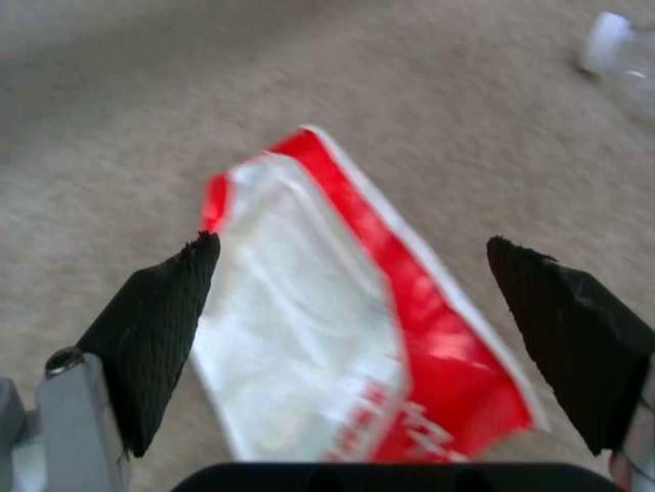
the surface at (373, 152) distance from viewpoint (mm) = 219
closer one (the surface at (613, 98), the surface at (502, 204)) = surface at (502, 204)
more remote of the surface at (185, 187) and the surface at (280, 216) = surface at (185, 187)
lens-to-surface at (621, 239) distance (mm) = 202
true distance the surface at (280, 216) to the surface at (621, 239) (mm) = 209
